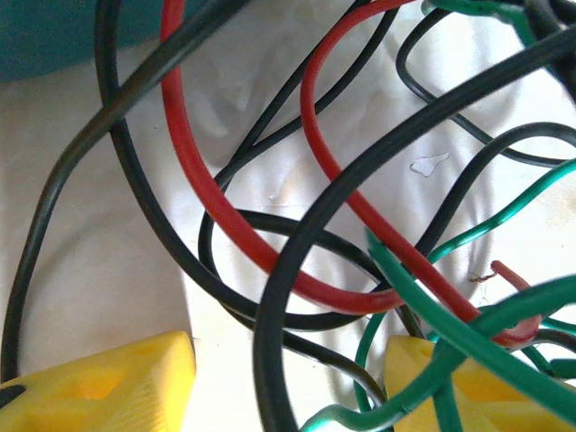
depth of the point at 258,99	4.4 inches
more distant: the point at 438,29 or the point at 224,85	the point at 438,29
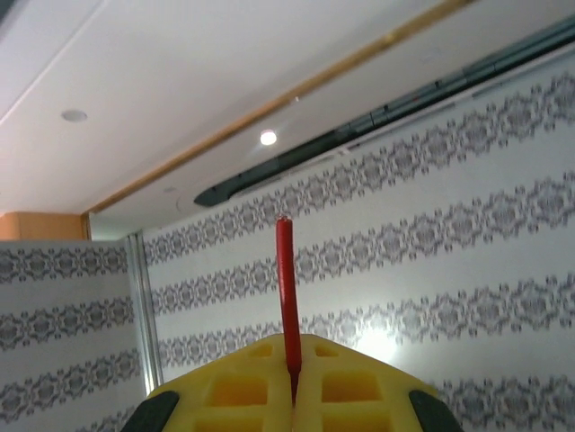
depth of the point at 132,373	35.0 inches
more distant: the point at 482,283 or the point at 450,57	the point at 450,57
